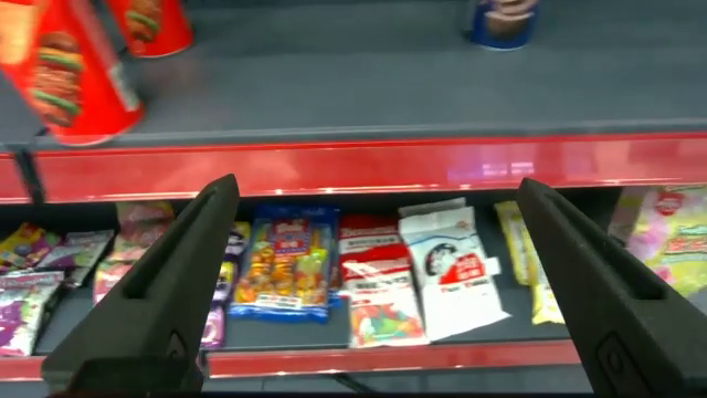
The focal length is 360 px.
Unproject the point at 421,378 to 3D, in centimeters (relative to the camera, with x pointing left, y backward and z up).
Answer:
(-17.3, -91.8, -43.8)

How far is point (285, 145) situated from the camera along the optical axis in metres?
0.268

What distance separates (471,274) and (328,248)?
10.03 inches

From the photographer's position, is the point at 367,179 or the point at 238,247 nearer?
the point at 367,179

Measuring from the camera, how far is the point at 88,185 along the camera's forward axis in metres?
0.277

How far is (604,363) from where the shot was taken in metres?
0.083

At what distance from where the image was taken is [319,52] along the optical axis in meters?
0.378

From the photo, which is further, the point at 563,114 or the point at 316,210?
the point at 316,210

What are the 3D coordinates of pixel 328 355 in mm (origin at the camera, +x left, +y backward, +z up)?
(39, -577, -239)

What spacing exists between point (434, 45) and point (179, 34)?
26.7cm

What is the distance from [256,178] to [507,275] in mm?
544

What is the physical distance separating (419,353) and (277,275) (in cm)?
26.7

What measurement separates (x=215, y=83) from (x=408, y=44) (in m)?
0.202

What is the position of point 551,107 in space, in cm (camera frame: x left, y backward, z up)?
(-15.9, -29.0, 7.8)

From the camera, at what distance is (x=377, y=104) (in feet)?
0.990

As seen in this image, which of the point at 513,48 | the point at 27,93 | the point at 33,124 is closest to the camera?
the point at 27,93

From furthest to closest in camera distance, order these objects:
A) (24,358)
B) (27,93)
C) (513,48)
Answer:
(24,358) → (513,48) → (27,93)

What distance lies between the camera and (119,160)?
0.888 ft

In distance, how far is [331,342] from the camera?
58.2 centimetres

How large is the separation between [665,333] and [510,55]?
35.3 centimetres

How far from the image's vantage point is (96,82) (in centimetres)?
25.2

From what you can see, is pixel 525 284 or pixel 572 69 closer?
pixel 572 69

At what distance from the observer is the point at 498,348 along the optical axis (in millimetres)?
591
